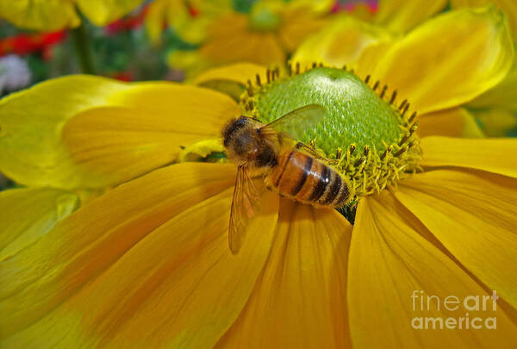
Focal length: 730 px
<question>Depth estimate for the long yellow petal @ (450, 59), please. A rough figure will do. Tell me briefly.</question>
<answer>Looks like 8 cm.</answer>
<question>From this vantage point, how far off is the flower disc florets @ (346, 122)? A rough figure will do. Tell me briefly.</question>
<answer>The camera is 7 cm from the flower disc florets @ (346, 122).</answer>
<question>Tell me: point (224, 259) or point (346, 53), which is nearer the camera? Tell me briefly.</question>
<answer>That's point (224, 259).</answer>
